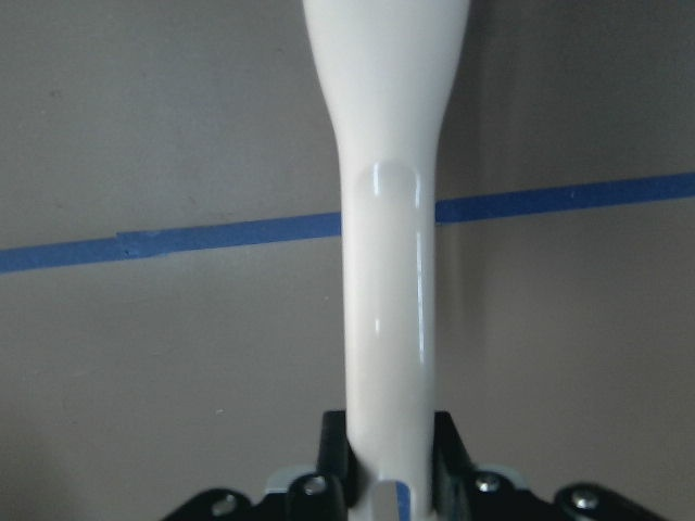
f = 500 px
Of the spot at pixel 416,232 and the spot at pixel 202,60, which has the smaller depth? spot at pixel 416,232
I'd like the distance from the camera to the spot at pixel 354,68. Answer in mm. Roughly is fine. 114
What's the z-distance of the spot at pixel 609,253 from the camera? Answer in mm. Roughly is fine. 200
